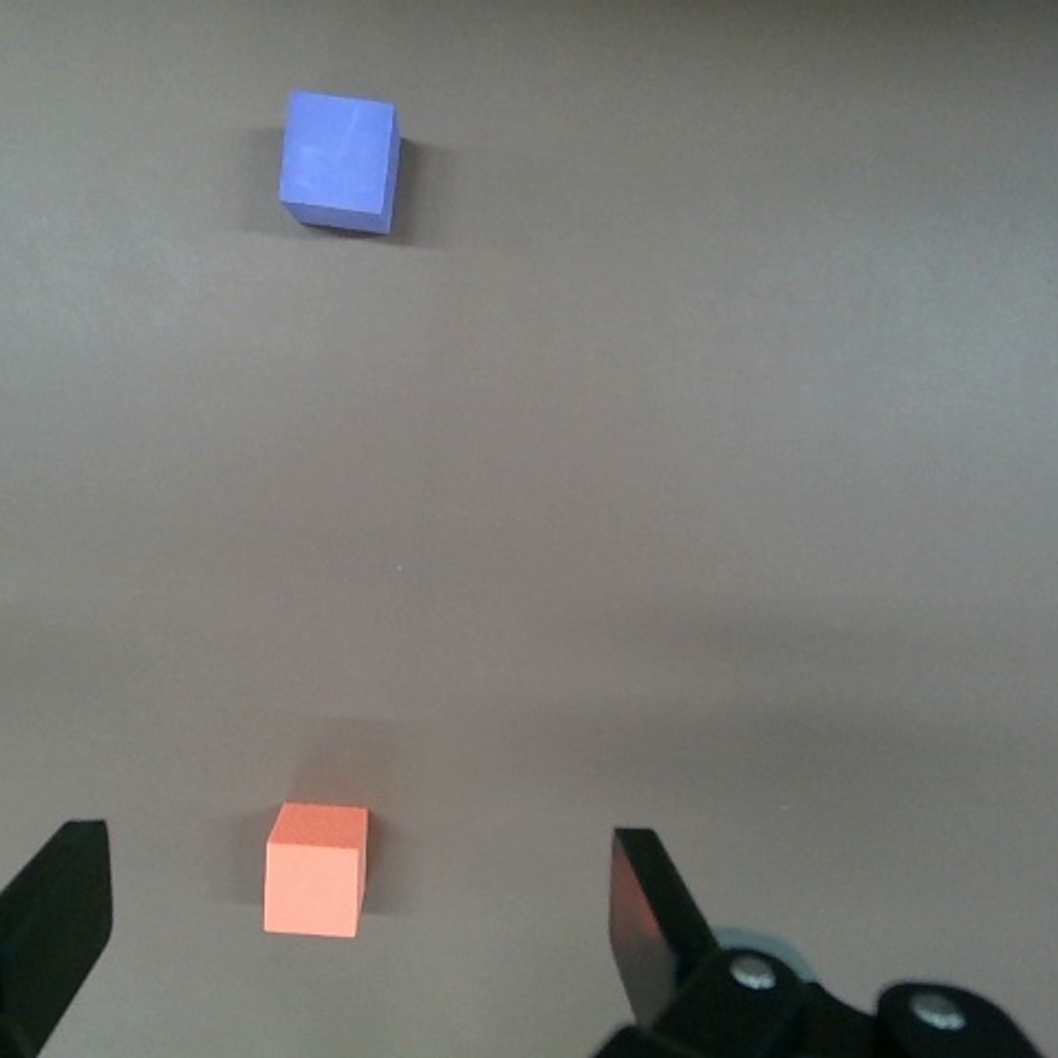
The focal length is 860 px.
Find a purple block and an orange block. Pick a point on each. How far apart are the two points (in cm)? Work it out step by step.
Purple block: pixel (342, 162), depth ≈ 47.8 cm
Orange block: pixel (316, 869), depth ≈ 54.9 cm
Gap across the image ≈ 42.7 cm
Depth gap = 54.9 - 47.8 = 7.1 cm
Distance = √(gap across the image² + depth gap²) = √(42.7² + 7.1²) = 43.3 cm
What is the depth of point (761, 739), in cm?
58.7
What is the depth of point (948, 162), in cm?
52.6
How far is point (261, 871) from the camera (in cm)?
61.2
